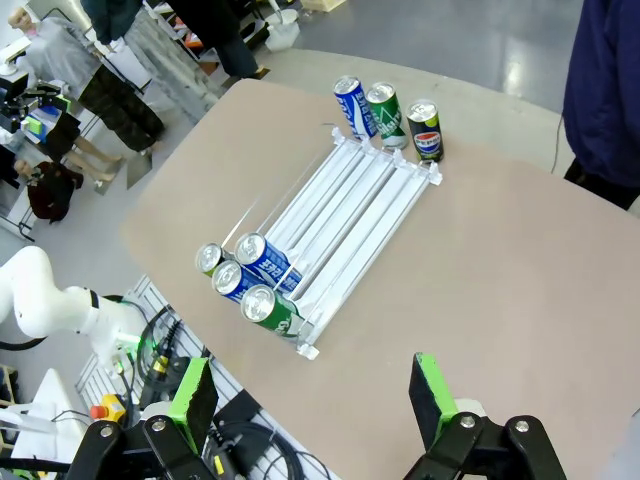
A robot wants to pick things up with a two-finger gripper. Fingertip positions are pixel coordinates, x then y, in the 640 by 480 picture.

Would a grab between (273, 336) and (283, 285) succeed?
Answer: Yes

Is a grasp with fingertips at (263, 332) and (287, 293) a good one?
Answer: Yes

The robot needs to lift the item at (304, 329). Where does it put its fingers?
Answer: [[255, 329], [276, 285]]

